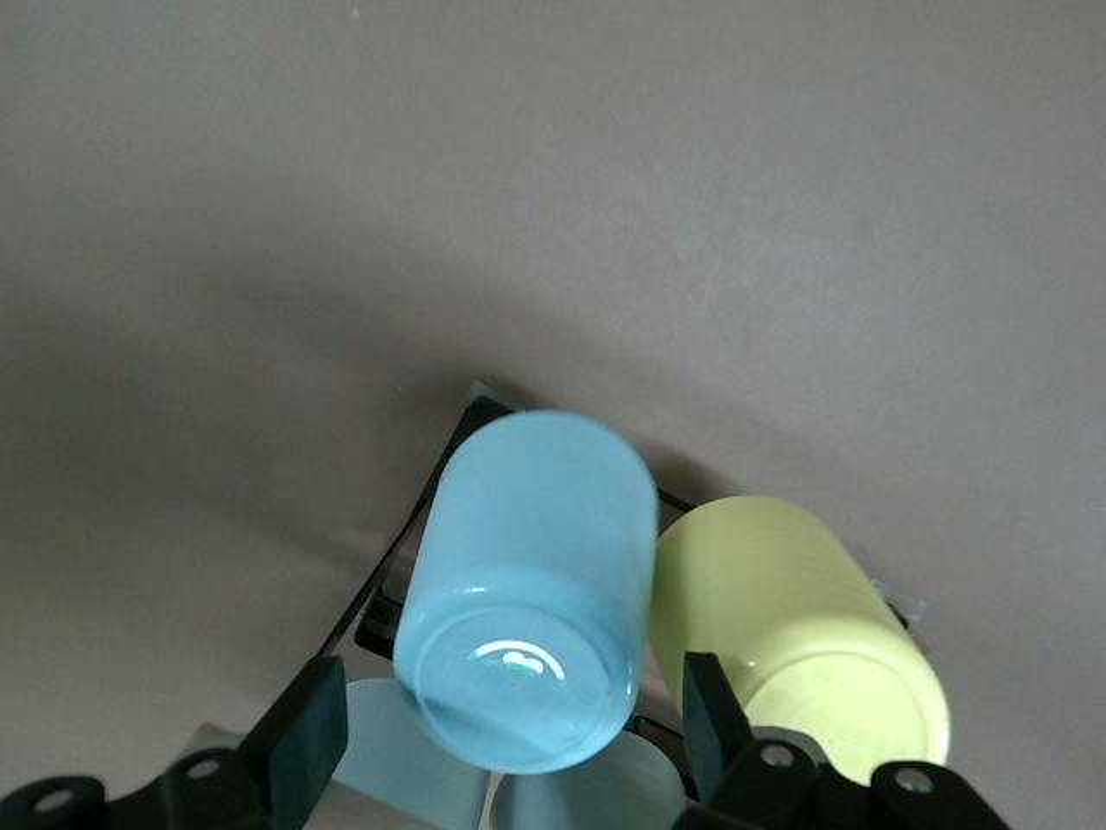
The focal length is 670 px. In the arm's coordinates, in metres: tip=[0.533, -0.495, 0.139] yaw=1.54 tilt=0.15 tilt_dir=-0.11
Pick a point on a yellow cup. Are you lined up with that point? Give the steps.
Yellow cup: pixel (757, 587)
Going straight down, the gripper lands at: (516, 675)
Offset right in the picture ≈ 0.066 m
Offset up in the picture ≈ 0.010 m
Picture right, in the arm's axes = (cos(yaw), sin(yaw)) = (cos(1.54), sin(1.54)) = (0.031, 1.000)
Picture up, in the arm's axes = (-sin(yaw), cos(yaw)) = (-1.000, 0.031)
Move = offset right * picture right + offset up * picture up = 0.066 * (0.031, 1.000) + 0.010 * (-1.000, 0.031) = (-0.008, 0.066) m
New position = tip + move = (0.533, -0.495) + (-0.008, 0.066) = (0.525, -0.429) m
Length of the move = sqrt((-0.008)^2 + 0.066^2) = 0.066 m
Lined up (within 0.02 m)? 0.066 >= 0.02, so no
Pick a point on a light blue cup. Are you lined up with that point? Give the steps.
Light blue cup: pixel (521, 640)
Going straight down, the gripper lands at: (516, 675)
Offset right in the picture ≈ 0.003 m
Offset up in the picture ≈ 0.015 m
Picture right, in the arm's axes = (cos(yaw), sin(yaw)) = (cos(1.54), sin(1.54)) = (0.031, 1.000)
Picture up, in the arm's axes = (-sin(yaw), cos(yaw)) = (-1.000, 0.031)
Move = offset right * picture right + offset up * picture up = 0.003 * (0.031, 1.000) + 0.015 * (-1.000, 0.031) = (-0.015, 0.003) m
New position = tip + move = (0.533, -0.495) + (-0.015, 0.003) = (0.518, -0.492) m
Length of the move = sqrt((-0.015)^2 + 0.003^2) = 0.015 m
Lined up (within 0.02 m)? 0.015 < 0.02, so yes
